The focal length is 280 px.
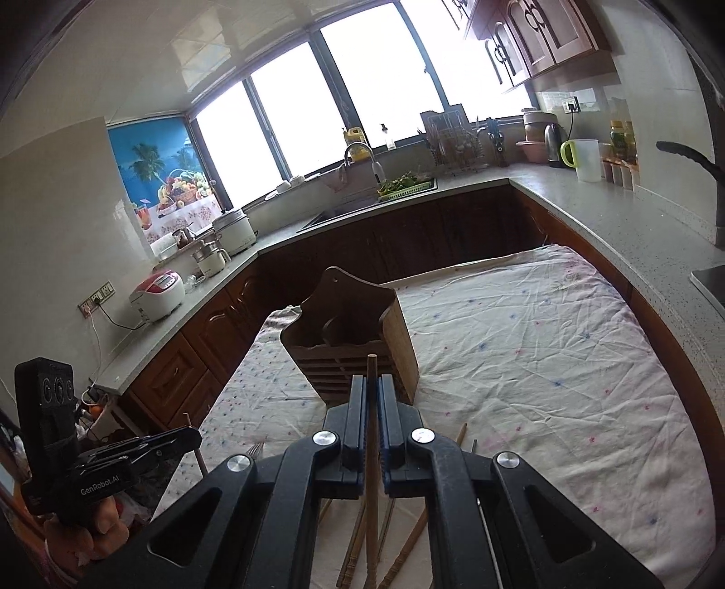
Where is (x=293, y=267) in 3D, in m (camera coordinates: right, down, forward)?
(-0.437, -0.255, 1.577)

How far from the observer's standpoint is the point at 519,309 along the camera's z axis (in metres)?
0.427

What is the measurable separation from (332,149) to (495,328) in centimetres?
194.7

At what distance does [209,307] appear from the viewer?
3.928 ft

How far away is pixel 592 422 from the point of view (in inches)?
8.61

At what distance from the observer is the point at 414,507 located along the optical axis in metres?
0.236

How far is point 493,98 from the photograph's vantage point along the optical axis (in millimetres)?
1353

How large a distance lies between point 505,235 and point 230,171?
225.7cm

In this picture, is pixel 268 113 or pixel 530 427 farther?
pixel 268 113

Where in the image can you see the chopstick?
[372,408]

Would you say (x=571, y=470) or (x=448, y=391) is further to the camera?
(x=448, y=391)

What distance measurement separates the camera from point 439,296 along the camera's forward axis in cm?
55.1

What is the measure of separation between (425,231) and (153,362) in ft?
4.456

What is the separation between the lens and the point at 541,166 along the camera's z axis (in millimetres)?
1094

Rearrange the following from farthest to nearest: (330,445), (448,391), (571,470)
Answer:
(448,391) → (571,470) → (330,445)

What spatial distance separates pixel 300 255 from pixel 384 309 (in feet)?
4.223

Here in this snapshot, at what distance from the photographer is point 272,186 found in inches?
81.98

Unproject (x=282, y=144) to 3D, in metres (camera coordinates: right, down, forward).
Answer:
(-0.684, -1.331, 1.877)
